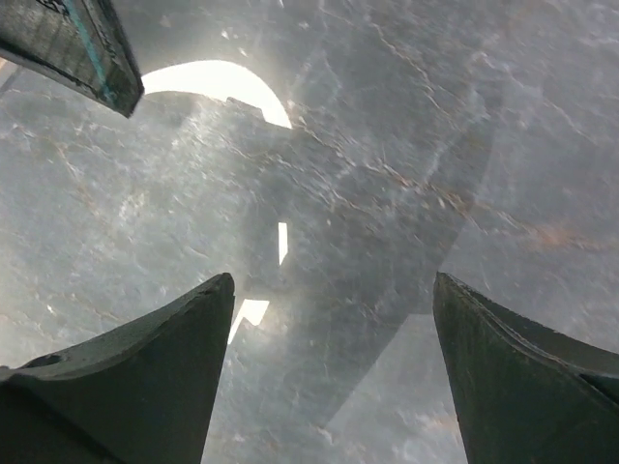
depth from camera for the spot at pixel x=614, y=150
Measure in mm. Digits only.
172

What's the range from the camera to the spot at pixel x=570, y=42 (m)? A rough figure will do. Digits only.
0.17

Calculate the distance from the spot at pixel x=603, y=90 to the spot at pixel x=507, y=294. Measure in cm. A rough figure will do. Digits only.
10

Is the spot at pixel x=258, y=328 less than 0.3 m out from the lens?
Yes

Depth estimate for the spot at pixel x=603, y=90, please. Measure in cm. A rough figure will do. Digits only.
17

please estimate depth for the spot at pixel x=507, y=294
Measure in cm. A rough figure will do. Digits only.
19

